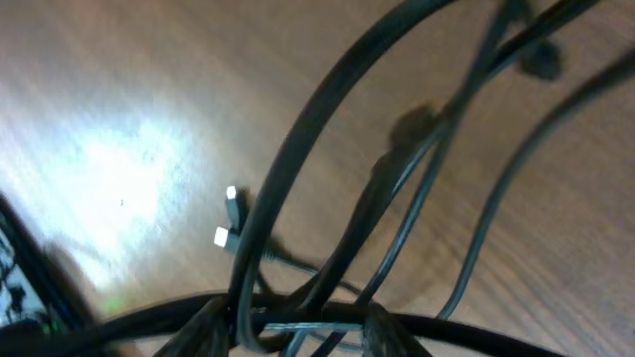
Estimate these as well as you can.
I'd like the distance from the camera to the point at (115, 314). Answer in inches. Estimated at 15.0 in.
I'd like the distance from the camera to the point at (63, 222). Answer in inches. Estimated at 16.1 in.
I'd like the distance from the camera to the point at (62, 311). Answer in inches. Estimated at 15.5 in.
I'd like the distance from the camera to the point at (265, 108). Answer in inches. Estimated at 12.5 in.
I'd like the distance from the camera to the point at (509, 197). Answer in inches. Estimated at 10.1 in.
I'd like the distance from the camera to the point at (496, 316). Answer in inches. Estimated at 10.1 in.
